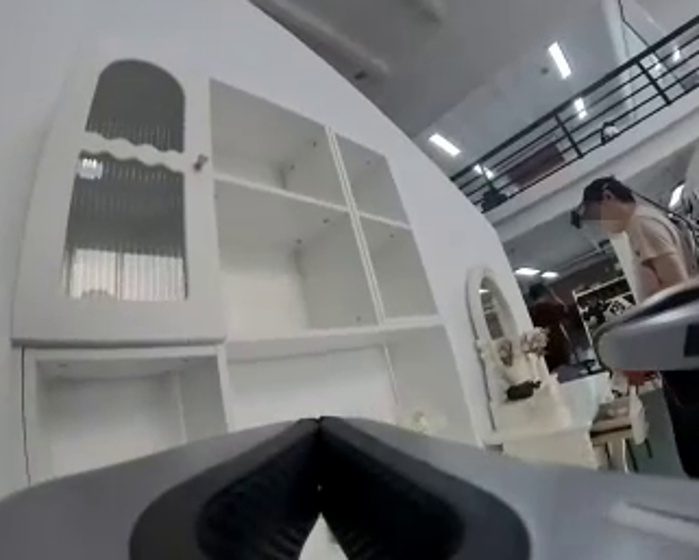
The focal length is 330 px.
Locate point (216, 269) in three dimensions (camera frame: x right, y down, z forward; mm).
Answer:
(-216, -17, 507)

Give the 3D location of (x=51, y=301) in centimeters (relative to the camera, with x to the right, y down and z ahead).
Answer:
(-37.1, 3.3, 31.7)

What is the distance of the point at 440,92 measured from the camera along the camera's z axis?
17.724 ft

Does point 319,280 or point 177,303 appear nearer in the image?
point 177,303

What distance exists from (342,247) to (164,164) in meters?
0.489

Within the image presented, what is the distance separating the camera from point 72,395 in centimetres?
47.3

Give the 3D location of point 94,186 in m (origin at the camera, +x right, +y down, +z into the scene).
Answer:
(-0.386, -0.140, 0.402)

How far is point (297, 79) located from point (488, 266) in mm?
1525

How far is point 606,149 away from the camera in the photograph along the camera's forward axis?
3554mm

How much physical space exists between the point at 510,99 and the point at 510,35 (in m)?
1.272

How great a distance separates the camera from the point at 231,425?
45.0cm

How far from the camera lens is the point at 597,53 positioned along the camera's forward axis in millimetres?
4562

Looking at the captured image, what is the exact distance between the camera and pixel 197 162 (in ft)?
1.781

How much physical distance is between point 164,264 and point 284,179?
2.319 ft

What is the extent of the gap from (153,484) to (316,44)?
5872 mm

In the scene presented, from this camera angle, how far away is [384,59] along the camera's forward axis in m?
5.068

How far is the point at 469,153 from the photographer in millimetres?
6434

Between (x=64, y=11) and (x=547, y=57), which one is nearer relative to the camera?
(x=64, y=11)

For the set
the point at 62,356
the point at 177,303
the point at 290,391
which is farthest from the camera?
the point at 290,391

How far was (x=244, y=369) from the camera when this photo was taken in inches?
29.46

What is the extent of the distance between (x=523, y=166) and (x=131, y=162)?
18.241ft

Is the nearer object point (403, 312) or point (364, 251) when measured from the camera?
point (364, 251)

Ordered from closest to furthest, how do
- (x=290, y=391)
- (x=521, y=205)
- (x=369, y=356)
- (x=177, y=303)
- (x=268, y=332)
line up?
(x=177, y=303) < (x=268, y=332) < (x=290, y=391) < (x=369, y=356) < (x=521, y=205)
